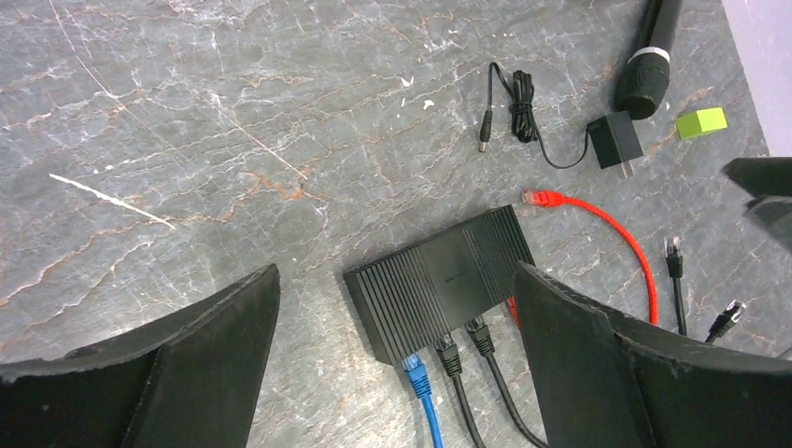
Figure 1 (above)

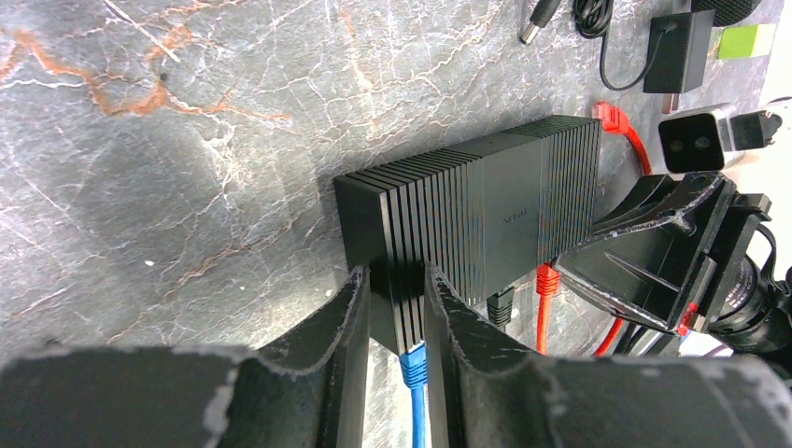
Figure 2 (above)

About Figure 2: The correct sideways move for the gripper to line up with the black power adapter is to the right.
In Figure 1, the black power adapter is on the right.
